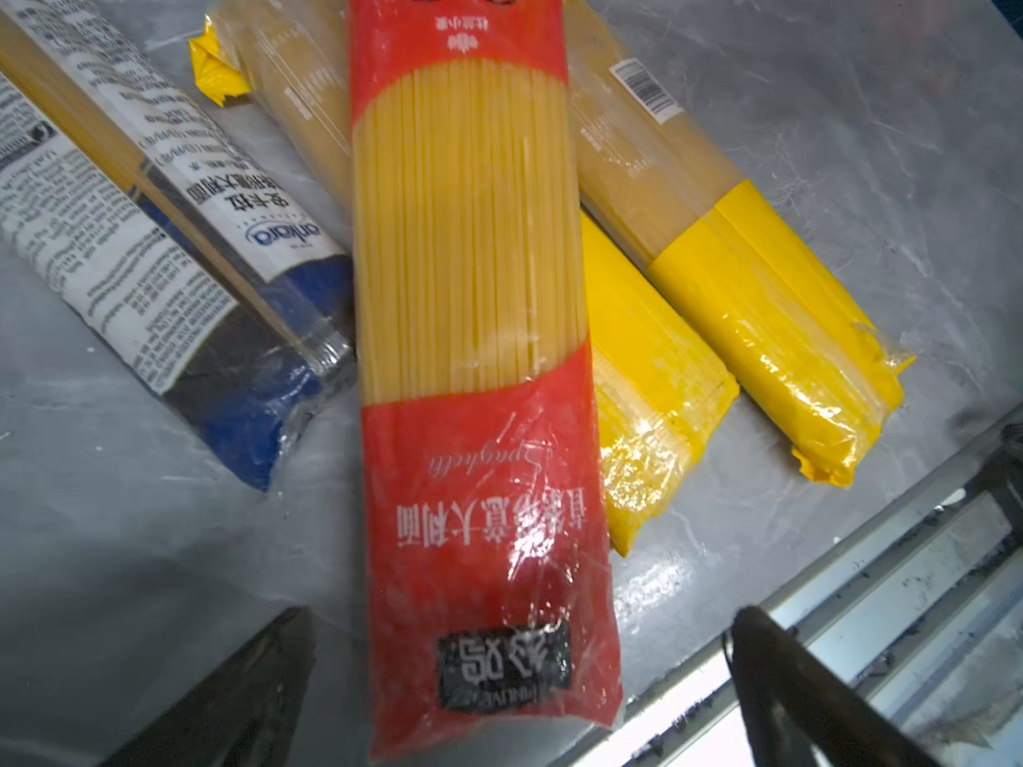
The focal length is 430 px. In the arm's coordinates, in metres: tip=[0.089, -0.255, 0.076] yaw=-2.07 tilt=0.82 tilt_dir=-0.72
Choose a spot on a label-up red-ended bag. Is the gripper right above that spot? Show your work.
Label-up red-ended bag: pixel (488, 555)
Spot straight below the gripper: (498, 616)
Offset right in the picture ≈ -0.004 m
Offset up in the picture ≈ 0.015 m
Picture right, in the arm's axes = (cos(yaw), sin(yaw)) = (cos(-2.07), sin(-2.07)) = (-0.479, -0.878)
Picture up, in the arm's axes = (-sin(yaw), cos(yaw)) = (0.878, -0.479)
Move = offset right * picture right + offset up * picture up = -0.004 * (-0.479, -0.878) + 0.015 * (0.878, -0.479) = (0.015, -0.004) m
Goal = tip + move = (0.089, -0.255) + (0.015, -0.004) = (0.104, -0.259) m
Length of the move = sqrt(0.015^2 + (-0.004)^2) = 0.016 m
Lined up (within 0.02 m)? 0.016 < 0.02, so yes
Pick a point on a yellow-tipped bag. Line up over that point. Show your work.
Yellow-tipped bag: pixel (266, 52)
Spot straight below the gripper: (498, 616)
Offset right in the picture ≈ -0.093 m
Offset up in the picture ≈ 0.189 m
Picture right, in the arm's axes = (cos(yaw), sin(yaw)) = (cos(-2.07), sin(-2.07)) = (-0.479, -0.878)
Picture up, in the arm's axes = (-sin(yaw), cos(yaw)) = (0.878, -0.479)
Move = offset right * picture right + offset up * picture up = -0.093 * (-0.479, -0.878) + 0.189 * (0.878, -0.479) = (0.210, -0.009) m
Goal = tip + move = (0.089, -0.255) + (0.210, -0.009) = (0.299, -0.264) m
Length of the move = sqrt(0.210^2 + (-0.009)^2) = 0.210 m
Lined up before moving (within 0.02 m)? 0.210 >= 0.02, so no
